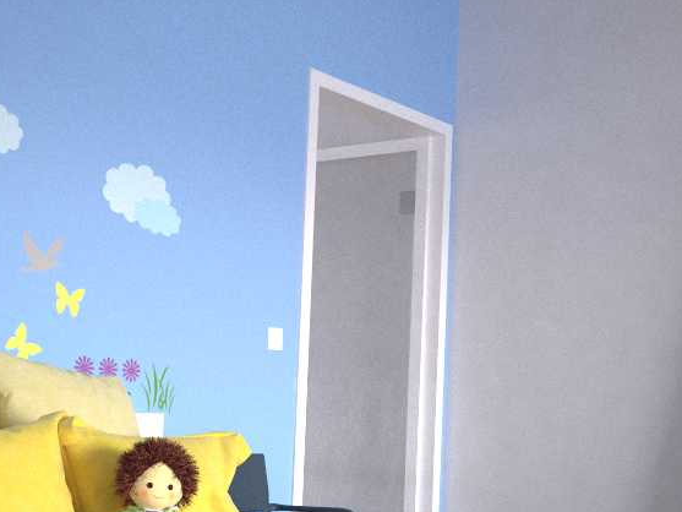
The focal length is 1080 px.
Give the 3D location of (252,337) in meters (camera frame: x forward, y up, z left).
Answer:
(3.87, -0.29, 0.32)

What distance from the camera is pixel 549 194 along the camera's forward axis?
15.5 ft

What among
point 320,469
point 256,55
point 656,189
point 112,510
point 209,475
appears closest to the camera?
point 112,510

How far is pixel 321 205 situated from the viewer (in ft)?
17.3

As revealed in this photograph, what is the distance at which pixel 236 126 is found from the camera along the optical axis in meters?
3.86

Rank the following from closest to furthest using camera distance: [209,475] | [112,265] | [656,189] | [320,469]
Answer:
1. [209,475]
2. [112,265]
3. [656,189]
4. [320,469]

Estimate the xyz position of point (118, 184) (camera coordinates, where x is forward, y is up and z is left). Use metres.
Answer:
(3.39, 0.23, 0.70)

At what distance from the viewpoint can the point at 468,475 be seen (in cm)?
478

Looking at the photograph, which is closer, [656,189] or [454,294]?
[656,189]

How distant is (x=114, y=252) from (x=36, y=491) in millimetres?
1229

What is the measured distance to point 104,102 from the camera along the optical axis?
337 cm

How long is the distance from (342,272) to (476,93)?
101cm

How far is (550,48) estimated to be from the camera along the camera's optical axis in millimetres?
4821

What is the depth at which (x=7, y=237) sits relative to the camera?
3.04 metres

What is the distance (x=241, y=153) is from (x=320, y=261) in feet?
4.72

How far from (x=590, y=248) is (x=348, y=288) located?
1.14m

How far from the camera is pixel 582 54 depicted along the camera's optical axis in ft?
15.5

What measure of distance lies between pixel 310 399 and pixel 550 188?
147 cm

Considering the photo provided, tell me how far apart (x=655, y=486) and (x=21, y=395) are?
2.66 m

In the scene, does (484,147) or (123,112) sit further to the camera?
(484,147)

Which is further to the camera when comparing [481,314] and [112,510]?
[481,314]

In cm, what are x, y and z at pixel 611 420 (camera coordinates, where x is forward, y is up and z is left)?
(443, -66, -108)

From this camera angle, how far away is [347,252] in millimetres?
5156
